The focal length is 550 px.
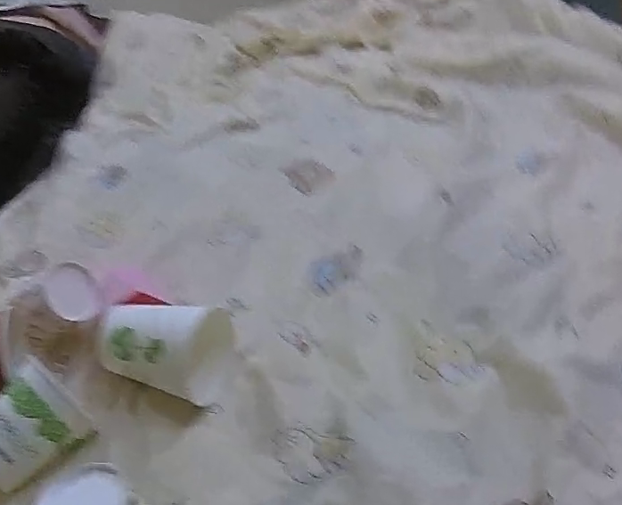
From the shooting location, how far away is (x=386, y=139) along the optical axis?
0.67m

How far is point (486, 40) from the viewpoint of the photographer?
3.036 feet

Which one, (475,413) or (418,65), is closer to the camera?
(475,413)

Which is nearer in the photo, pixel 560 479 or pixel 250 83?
pixel 560 479

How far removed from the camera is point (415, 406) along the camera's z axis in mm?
344

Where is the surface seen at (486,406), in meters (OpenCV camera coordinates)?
(0.117, 0.092, 0.335)

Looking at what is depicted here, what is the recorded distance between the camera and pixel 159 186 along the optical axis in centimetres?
66.5

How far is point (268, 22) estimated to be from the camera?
1323mm

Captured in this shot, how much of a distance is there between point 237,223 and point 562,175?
13.78 inches

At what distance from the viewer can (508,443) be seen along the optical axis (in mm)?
308

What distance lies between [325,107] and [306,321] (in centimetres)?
47.8

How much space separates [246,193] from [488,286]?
300mm

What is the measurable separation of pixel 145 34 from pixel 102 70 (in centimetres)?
14.2

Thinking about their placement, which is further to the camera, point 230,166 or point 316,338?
point 230,166

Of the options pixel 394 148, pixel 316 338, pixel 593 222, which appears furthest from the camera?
pixel 394 148

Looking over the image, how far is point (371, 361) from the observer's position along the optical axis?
383mm

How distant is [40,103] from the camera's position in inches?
42.50

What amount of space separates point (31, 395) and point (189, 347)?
11.2 centimetres

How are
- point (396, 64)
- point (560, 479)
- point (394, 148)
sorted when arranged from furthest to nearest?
point (396, 64), point (394, 148), point (560, 479)

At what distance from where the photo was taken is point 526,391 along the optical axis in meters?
0.34

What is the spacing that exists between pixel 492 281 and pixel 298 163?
0.999 feet

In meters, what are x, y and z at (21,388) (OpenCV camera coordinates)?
(-0.193, 0.087, 0.324)

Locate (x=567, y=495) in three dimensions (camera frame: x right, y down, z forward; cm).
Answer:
(15.4, 12.3, 26.7)
